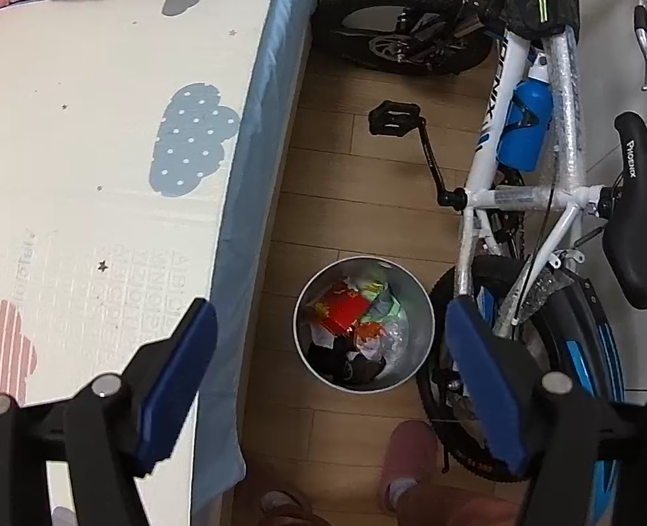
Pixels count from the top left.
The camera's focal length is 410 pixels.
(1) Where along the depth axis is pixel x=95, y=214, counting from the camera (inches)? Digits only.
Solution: 17.3
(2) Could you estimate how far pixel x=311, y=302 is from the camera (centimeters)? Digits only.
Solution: 83.9
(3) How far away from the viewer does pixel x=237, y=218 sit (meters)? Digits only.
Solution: 0.487
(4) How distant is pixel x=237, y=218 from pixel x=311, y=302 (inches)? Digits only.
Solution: 15.2
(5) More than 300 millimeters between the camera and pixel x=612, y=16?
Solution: Yes.
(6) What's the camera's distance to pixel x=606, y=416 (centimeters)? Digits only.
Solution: 6.9
